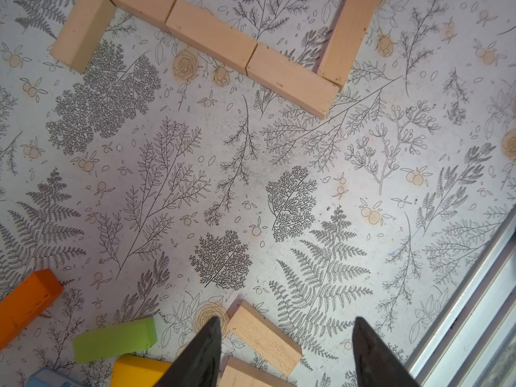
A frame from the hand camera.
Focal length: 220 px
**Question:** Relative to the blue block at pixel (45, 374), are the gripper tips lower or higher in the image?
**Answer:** higher

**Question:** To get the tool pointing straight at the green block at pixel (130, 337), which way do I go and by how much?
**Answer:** left: 6.1 inches; down: 4.7 inches

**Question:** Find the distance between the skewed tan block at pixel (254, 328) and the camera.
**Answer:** approximately 8.2 inches

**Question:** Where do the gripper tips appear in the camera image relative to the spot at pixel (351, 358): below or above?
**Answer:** above

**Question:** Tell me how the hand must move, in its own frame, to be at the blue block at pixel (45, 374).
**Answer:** left: 9.6 inches; down: 6.1 inches; forward: 2.3 inches

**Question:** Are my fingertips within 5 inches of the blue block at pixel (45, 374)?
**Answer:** no

